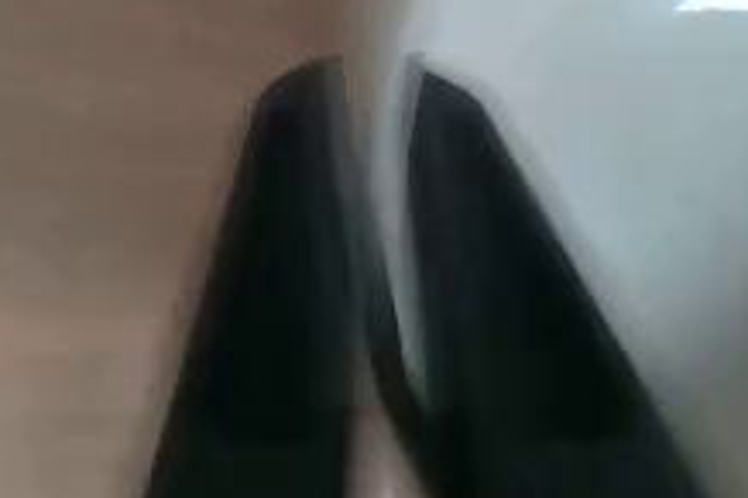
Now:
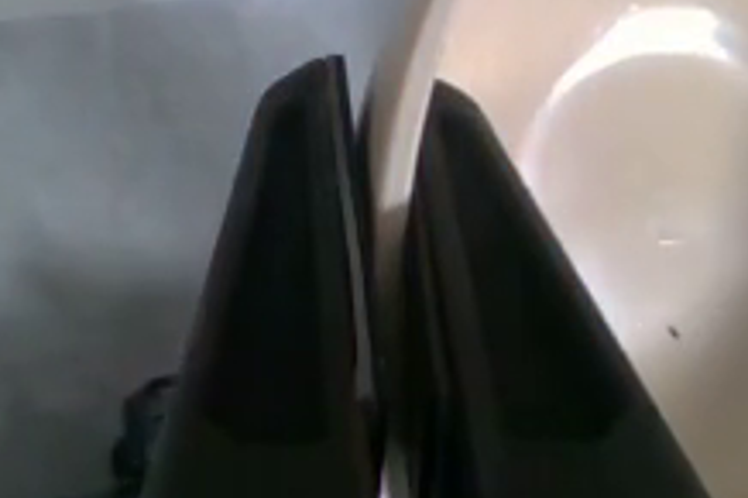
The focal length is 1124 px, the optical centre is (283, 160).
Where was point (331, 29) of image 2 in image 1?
hidden
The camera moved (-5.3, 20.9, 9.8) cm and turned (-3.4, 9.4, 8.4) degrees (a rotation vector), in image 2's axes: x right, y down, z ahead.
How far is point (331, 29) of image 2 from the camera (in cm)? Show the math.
Same point in image 1: hidden, so can't triangulate
Depth by eye ~ 92.1 cm
